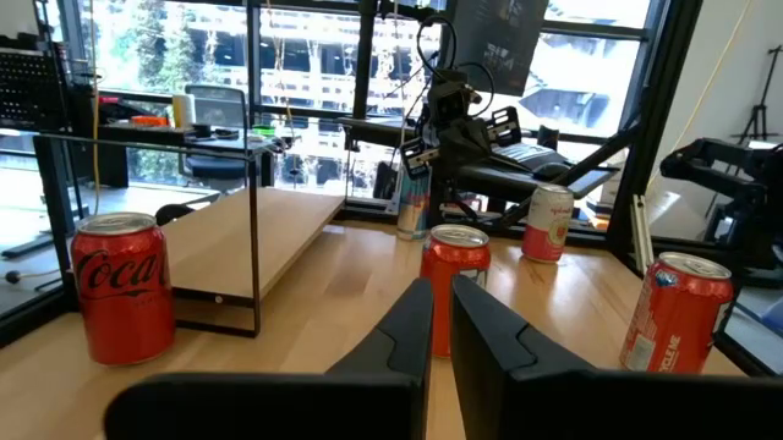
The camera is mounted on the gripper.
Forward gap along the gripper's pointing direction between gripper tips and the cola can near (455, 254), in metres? 0.226
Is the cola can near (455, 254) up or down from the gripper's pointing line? down
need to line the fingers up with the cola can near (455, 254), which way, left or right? right
